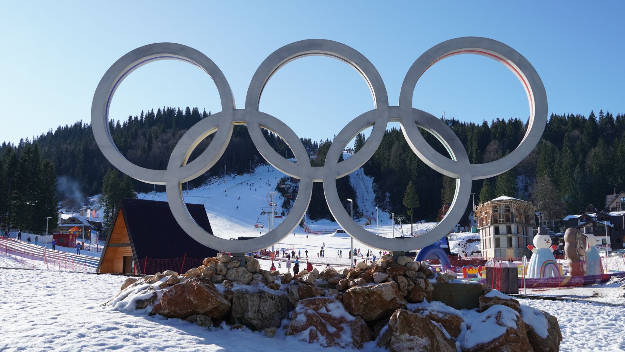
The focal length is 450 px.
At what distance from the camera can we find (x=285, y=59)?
13.5 meters

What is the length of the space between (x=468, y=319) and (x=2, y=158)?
78.3m

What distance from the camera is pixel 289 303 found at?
11.8 metres

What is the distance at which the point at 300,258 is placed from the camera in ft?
161

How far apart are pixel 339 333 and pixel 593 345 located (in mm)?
6884

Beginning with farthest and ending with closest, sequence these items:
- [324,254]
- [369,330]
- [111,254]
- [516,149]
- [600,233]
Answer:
[600,233] > [324,254] > [111,254] > [516,149] > [369,330]

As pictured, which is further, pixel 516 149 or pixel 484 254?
pixel 484 254

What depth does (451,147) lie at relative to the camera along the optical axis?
1318 cm

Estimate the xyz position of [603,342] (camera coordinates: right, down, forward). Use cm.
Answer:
(774, 442, 1210)

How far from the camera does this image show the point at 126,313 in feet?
35.3

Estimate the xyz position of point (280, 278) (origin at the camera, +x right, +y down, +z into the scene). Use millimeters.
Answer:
(-908, 2898, 12859)

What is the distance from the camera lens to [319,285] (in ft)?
40.4

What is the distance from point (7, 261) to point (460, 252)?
53.1m

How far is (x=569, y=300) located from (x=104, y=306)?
15.5 m

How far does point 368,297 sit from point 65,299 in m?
8.86

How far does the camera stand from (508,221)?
56844mm

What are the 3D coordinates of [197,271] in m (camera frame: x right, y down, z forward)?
(-3.14, 2.61, 12.35)

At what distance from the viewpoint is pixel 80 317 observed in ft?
33.2

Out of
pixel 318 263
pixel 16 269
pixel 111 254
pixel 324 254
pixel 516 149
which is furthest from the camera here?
pixel 324 254

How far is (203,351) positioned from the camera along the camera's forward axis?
873 centimetres

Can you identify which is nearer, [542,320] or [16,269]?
[542,320]

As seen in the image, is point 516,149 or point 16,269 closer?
point 516,149

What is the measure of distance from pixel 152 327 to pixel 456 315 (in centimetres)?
703
